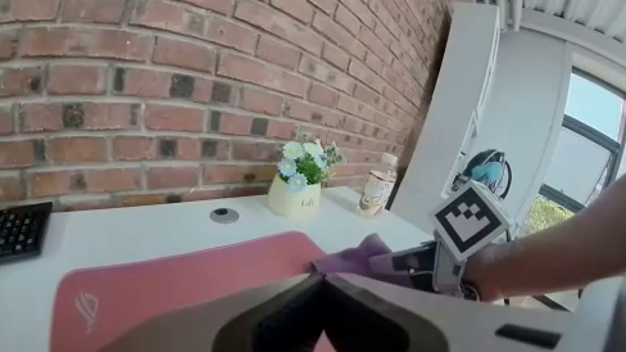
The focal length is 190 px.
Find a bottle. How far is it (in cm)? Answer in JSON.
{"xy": [380, 184], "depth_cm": 49.2}
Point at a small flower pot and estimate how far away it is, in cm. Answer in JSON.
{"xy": [291, 204], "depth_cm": 41.6}
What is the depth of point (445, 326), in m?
0.051
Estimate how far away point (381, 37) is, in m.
0.590
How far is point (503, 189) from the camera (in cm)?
105.3
